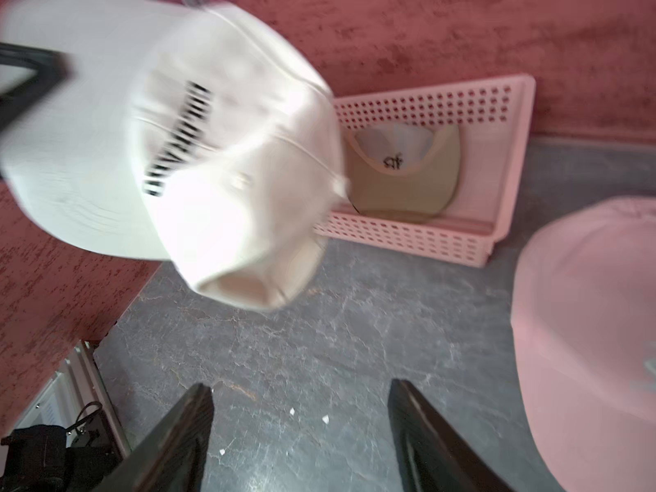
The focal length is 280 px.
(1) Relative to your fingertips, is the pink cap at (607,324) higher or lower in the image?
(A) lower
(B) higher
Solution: B
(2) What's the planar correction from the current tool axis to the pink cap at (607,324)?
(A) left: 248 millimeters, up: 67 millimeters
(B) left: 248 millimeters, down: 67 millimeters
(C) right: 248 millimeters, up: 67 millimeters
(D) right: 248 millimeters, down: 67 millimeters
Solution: D
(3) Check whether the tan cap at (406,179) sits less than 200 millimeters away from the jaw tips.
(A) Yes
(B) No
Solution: B
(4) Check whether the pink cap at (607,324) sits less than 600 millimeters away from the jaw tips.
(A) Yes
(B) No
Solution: A
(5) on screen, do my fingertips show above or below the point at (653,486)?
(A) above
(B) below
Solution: A
